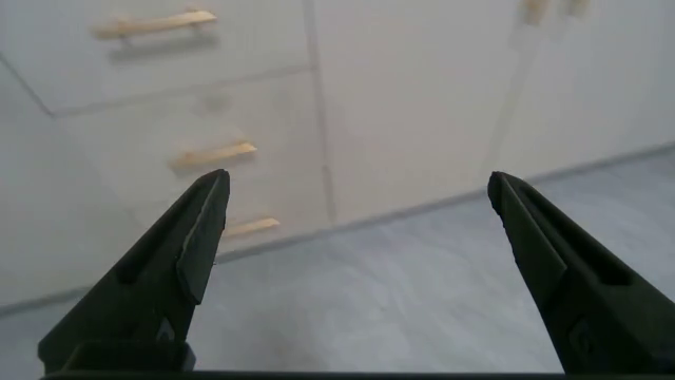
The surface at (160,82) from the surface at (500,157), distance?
846 millimetres.
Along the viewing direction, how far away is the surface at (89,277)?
837 millimetres.
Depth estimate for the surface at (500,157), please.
950 millimetres.
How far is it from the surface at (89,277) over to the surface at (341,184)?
661 millimetres.
